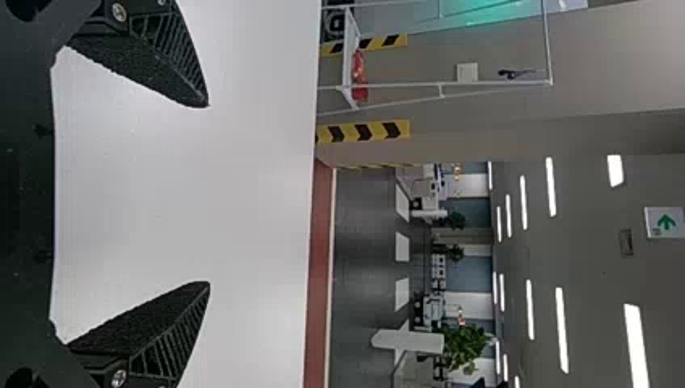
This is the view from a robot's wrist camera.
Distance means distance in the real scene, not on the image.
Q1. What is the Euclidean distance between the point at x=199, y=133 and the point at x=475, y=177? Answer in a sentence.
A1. I'd say 13.16 meters.

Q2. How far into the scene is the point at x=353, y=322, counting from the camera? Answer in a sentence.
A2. I'd say 3.77 meters.

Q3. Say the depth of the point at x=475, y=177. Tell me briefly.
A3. Close to 12.63 meters.

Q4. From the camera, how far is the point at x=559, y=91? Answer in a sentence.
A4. It's 2.01 meters away.

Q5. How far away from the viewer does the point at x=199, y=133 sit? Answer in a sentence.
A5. The camera is 0.37 meters from the point at x=199, y=133.

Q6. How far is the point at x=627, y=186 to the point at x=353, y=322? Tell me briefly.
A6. About 3.08 meters, straight-line.

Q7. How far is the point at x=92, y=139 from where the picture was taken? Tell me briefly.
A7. Approximately 0.26 meters.

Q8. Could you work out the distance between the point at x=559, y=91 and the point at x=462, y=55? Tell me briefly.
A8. Around 0.61 meters, point to point.

